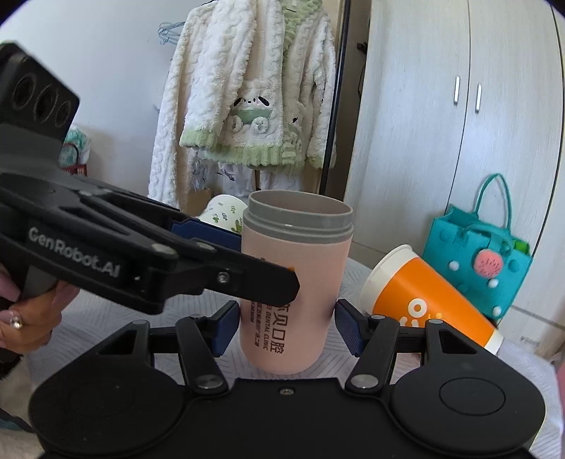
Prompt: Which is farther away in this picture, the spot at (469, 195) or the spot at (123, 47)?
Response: the spot at (123, 47)

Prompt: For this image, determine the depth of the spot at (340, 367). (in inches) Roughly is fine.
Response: around 8 in

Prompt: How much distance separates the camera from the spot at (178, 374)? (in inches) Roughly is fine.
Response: around 7 in

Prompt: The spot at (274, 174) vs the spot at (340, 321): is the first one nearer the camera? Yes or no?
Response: no

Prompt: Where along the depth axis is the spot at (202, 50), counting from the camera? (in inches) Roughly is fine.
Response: around 21 in

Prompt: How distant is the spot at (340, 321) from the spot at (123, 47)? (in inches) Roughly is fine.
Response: around 57 in

